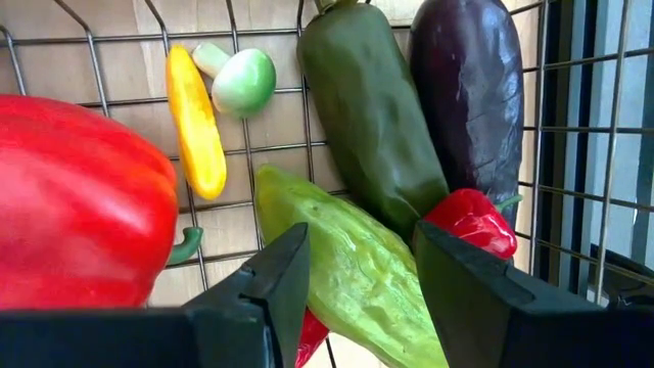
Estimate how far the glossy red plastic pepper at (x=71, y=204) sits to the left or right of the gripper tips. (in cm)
7.7 left
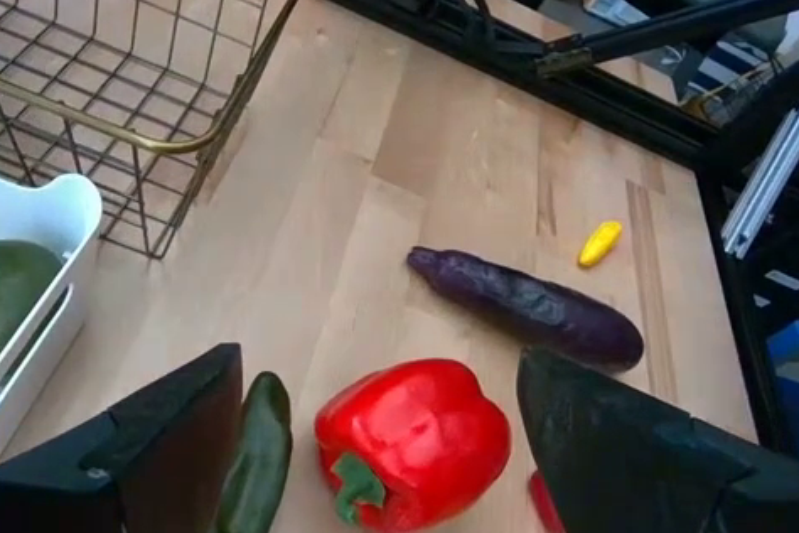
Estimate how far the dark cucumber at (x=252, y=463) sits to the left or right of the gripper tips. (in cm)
4.7 left
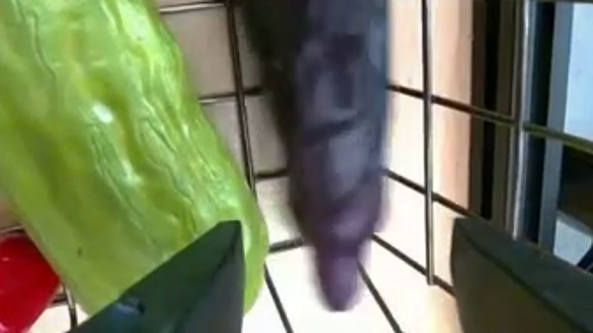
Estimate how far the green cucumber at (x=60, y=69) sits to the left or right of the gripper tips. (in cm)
5.2 left
